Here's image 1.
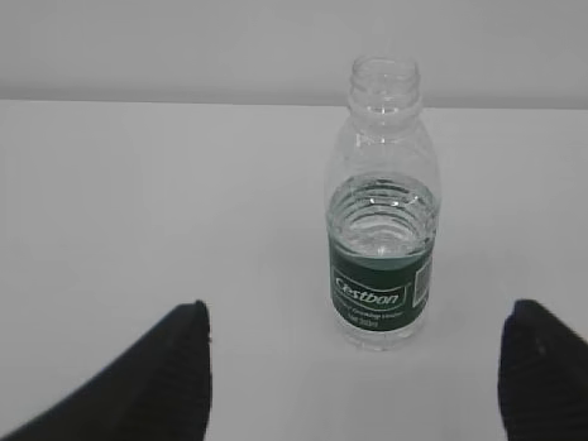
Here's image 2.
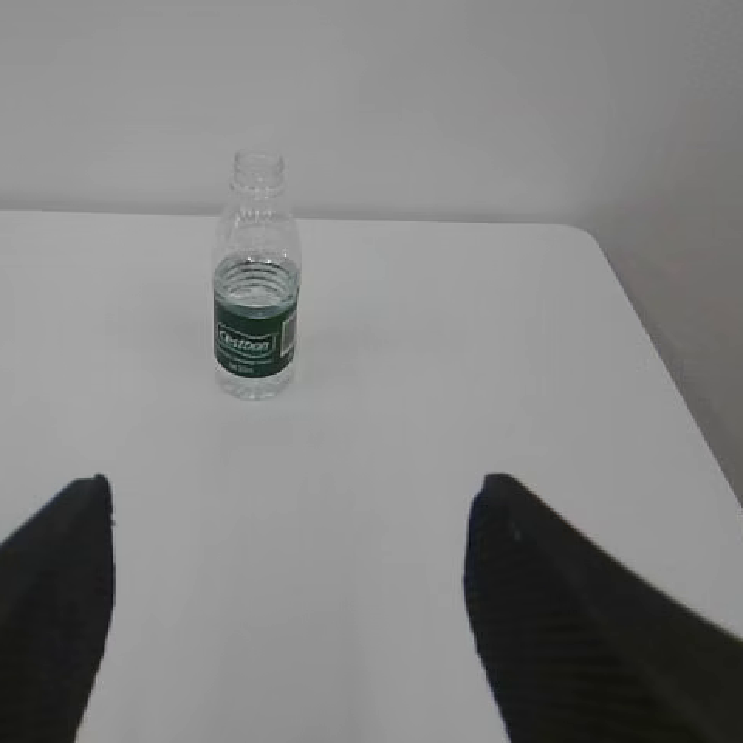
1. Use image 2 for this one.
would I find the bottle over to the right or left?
left
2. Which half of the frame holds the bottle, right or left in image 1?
right
